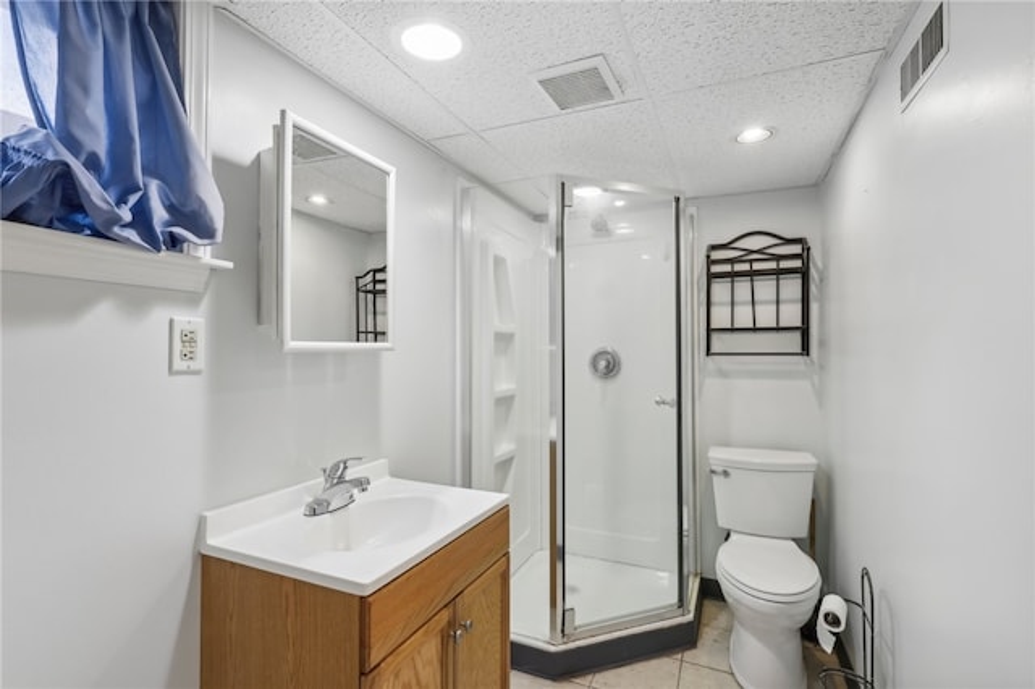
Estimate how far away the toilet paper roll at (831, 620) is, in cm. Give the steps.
Edges: (838, 595), (826, 653)
Real span: about 20.9 cm
Apparent span = sqrt((838 - 826)^2 + (653 - 595)^2) = 59 px
Focal length: about 490 px
Depth = focal length * real span / apparent span = 490 * 20.9 / 59 = 173.6 cm
